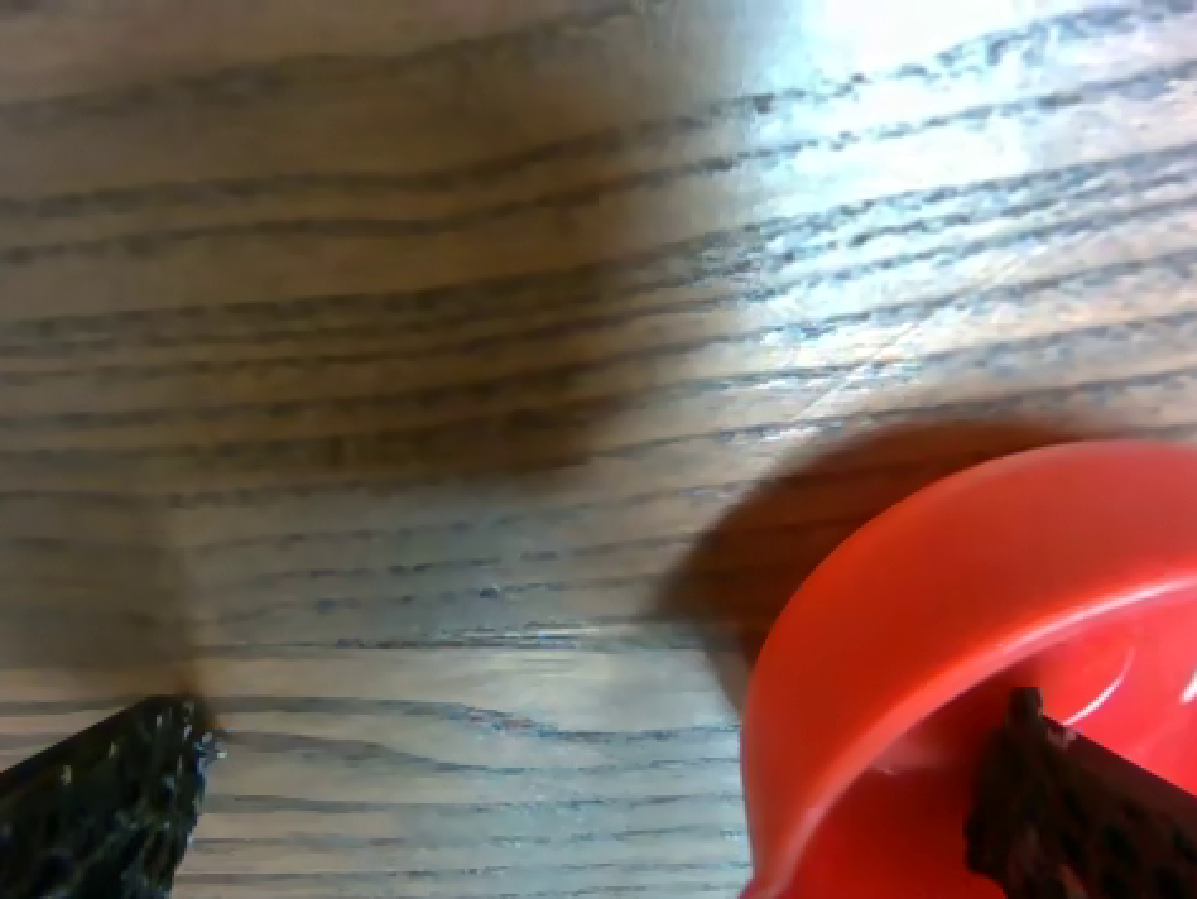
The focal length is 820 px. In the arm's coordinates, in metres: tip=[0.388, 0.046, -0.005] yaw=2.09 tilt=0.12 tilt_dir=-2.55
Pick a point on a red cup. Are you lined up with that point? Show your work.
Red cup: pixel (1135, 577)
Where the gripper would land: (592, 726)
Gap right in the picture ≈ 0.045 m
Gap up in the picture ≈ 0.032 m
Picture right, in the arm's axes = (cos(yaw), sin(yaw)) = (cos(2.09), sin(2.09)) = (-0.496, 0.868)
Picture up, in the arm's axes = (-sin(yaw), cos(yaw)) = (-0.868, -0.496)
Move = gap right * picture right + gap up * picture up = 0.045 * (-0.496, 0.868) + 0.032 * (-0.868, -0.496) = (-0.050, 0.023) m
New position = tip + move = (0.388, 0.046) + (-0.050, 0.023) = (0.338, 0.069) m
Length of the move = sqrt((-0.050)^2 + 0.023^2) = 0.055 m
Lined up (within 0.02 m)? 0.055 >= 0.02, so no
